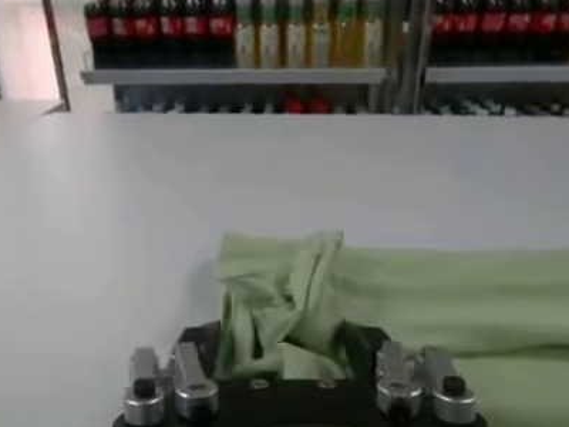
The camera is separated from point (189, 77) by 1.30 metres.
The camera is separated from point (90, 308) by 0.26 metres.
The camera is separated from point (124, 19) by 1.24 metres.
The camera is separated from point (175, 81) by 1.30 metres.
The camera is separated from point (204, 98) by 1.55 metres.
The camera is separated from point (349, 94) by 1.53 metres.
Measured from the camera, point (371, 255) is 0.29 metres away.
